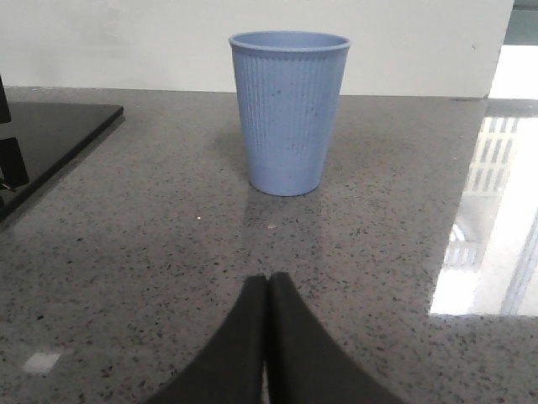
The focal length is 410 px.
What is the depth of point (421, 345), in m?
0.189
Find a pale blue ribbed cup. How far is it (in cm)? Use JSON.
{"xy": [287, 110], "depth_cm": 26.5}
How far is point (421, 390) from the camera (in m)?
0.168
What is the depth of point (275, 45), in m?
0.315
